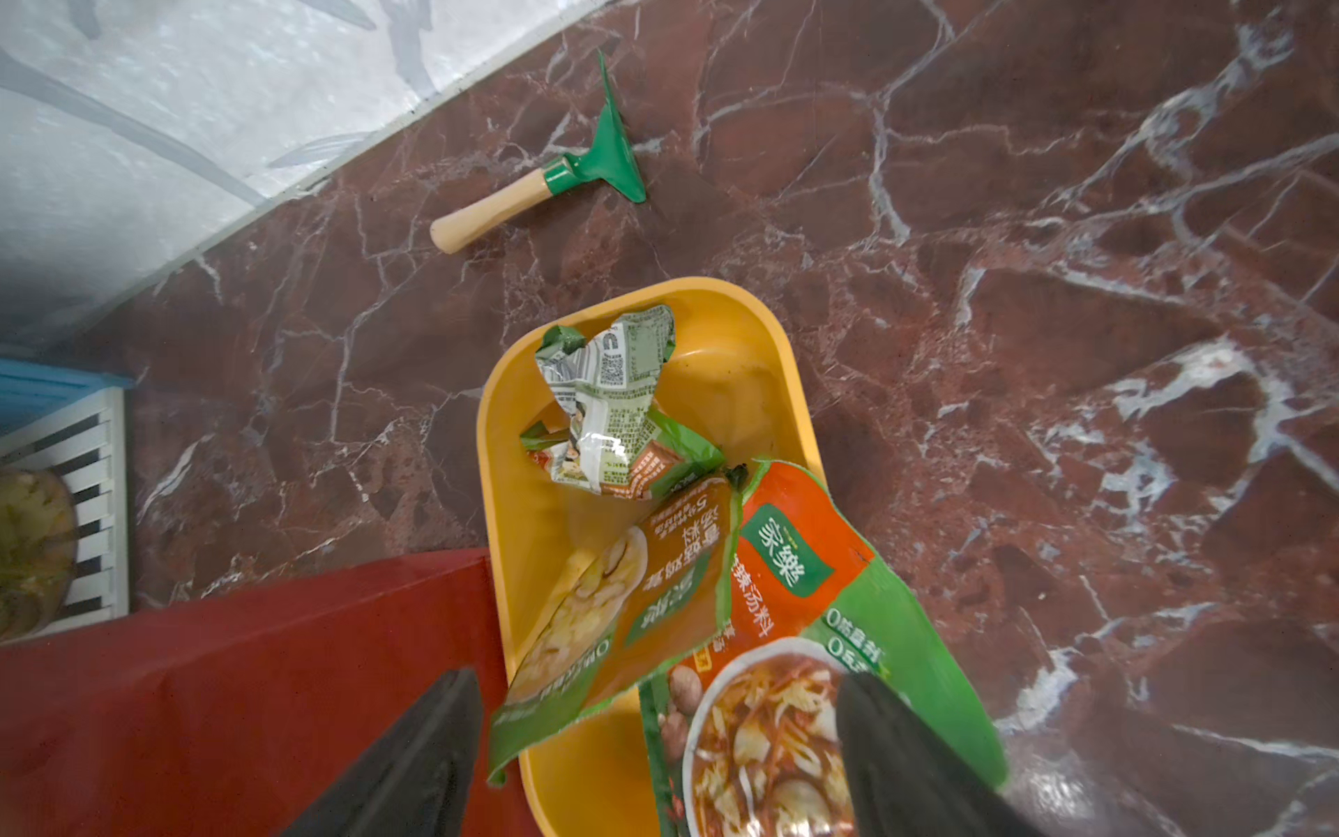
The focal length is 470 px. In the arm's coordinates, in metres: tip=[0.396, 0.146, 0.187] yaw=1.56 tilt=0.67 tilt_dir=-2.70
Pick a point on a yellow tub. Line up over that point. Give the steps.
Yellow tub: pixel (731, 295)
Going straight down, the gripper lands at: (705, 630)
Gap right in the picture ≈ -0.003 m
Gap up in the picture ≈ 0.119 m
Picture right, in the arm's axes = (cos(yaw), sin(yaw)) = (cos(1.56), sin(1.56)) = (0.011, 1.000)
Picture up, in the arm's axes = (-sin(yaw), cos(yaw)) = (-1.000, 0.011)
Move = gap right * picture right + gap up * picture up = -0.003 * (0.011, 1.000) + 0.119 * (-1.000, 0.011) = (-0.119, -0.002) m
Target = tip + move = (0.396, 0.146) + (-0.119, -0.002) = (0.277, 0.144) m
Length of the move = sqrt((-0.119)^2 + (-0.002)^2) = 0.119 m
Lined up to begin with (within 0.02 m)? 0.119 >= 0.02, so no
